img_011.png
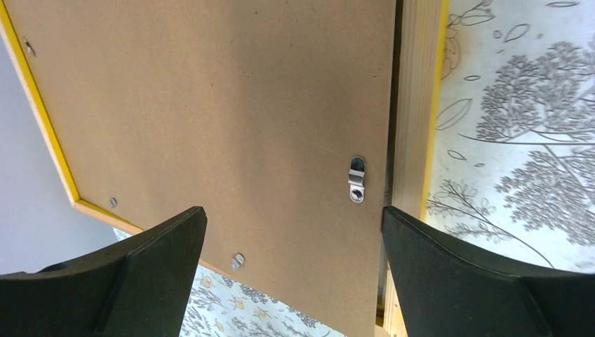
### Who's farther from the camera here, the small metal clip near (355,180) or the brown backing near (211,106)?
I think the brown backing.

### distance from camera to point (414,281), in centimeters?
About 10.8 cm from the camera.

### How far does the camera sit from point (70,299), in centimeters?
About 6.0 cm.

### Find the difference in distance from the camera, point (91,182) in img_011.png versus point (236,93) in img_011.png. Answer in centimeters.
17.1 cm farther.

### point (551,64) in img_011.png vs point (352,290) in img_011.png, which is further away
point (352,290) in img_011.png

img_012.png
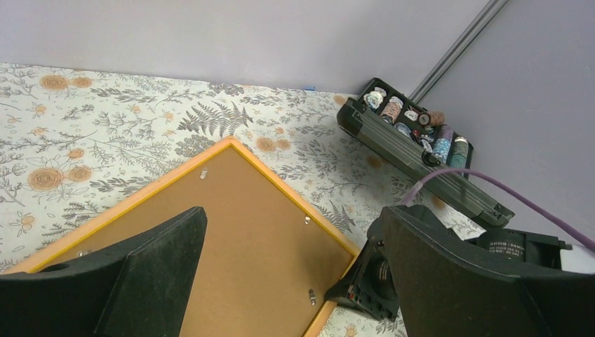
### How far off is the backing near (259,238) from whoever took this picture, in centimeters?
Estimated at 48.9 cm.

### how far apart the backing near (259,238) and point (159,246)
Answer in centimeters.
About 40.1 cm apart.

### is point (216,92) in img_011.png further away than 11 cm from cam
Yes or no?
yes

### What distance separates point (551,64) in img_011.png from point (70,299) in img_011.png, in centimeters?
Roughly 17.2 cm in a straight line.

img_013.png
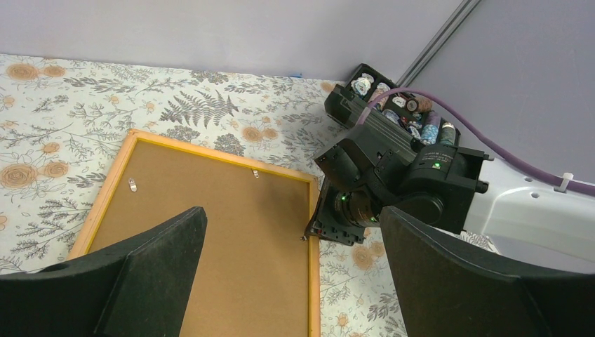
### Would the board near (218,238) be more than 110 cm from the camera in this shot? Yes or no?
no

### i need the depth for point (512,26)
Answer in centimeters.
68.8 cm, roughly.

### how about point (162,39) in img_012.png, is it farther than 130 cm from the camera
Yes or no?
no

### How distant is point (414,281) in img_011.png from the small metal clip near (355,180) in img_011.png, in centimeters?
My estimate is 6.6 cm.

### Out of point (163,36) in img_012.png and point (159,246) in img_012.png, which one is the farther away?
Point (163,36) in img_012.png lies farther out.

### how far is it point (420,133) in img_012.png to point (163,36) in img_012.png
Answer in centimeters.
The distance is about 61.2 cm.

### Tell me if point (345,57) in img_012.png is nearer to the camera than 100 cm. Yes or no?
yes

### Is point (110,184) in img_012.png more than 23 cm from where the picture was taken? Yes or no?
yes

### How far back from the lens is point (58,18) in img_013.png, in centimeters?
Somewhere near 47.8 cm.

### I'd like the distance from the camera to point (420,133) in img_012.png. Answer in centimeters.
Looks like 75.5 cm.

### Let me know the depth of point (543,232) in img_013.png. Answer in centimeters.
24.8 cm or so.

